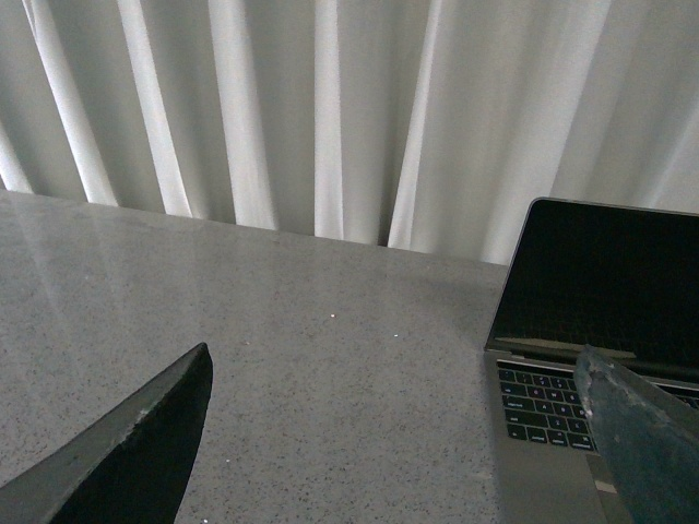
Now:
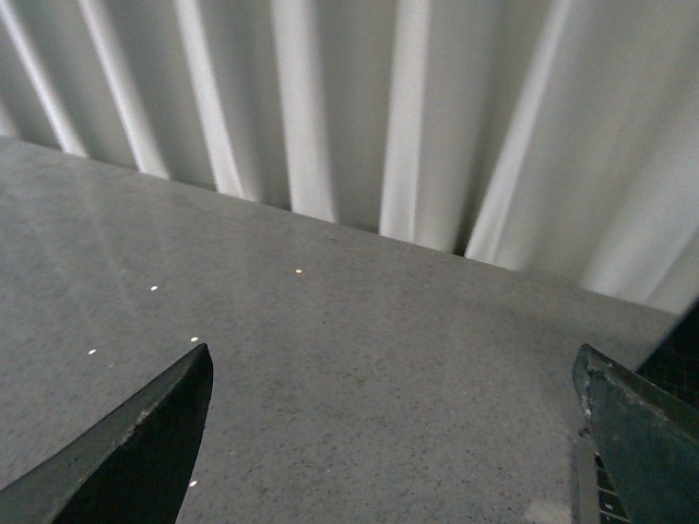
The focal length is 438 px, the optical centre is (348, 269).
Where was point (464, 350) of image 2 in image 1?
[393, 308]
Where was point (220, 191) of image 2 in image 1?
[168, 213]
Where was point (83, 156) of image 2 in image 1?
[29, 192]
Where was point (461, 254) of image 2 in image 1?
[384, 245]
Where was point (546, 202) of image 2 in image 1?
[443, 192]
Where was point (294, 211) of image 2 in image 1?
[239, 223]
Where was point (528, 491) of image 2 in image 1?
[450, 391]
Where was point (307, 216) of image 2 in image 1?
[251, 227]
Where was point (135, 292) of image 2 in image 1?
[102, 291]
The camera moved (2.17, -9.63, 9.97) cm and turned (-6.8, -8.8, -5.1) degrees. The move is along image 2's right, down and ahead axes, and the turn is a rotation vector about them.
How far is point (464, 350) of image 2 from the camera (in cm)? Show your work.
In image 1: (393, 308)
Lens distortion: small
Without the rotation = (393, 308) rotated by (6.8, 8.8, 5.1) degrees = (461, 263)
Shift in y = 263 - 350 = -87 px
Pixels from centre = 263 - 269 = -6 px
Depth = (focal length · move down - pixels from centre · move ahead) / shift = (438 · (-9.63) - (-6) · 9.97) / (-87) = (-4217.94 - (-59.82)) / (-87) = -4158.12 / (-87) = 47.8 cm
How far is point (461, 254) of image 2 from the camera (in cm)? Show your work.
In image 1: (384, 245)
Lens distortion: small
Without the rotation = (384, 245) rotated by (6.8, 8.8, 5.1) degrees = (459, 197)
Shift in y = 197 - 254 = -57 px
Pixels from centre = 197 - 269 = -72 px
Depth = (focal length · move down - pixels from centre · move ahead) / shift = (438 · (-9.63) - (-72) · 9.97) / (-57) = (-4217.94 - (-717.84)) / (-57) = -3500.1 / (-57) = 61.4 cm
